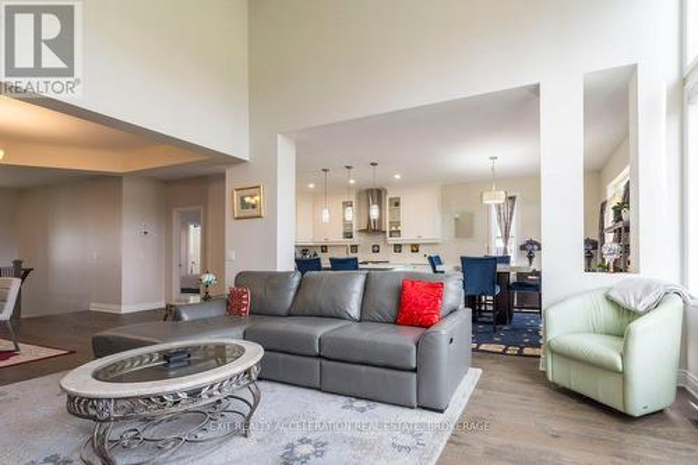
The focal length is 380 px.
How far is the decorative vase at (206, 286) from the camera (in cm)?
419.1
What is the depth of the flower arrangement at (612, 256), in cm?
366.8
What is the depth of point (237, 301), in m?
3.90
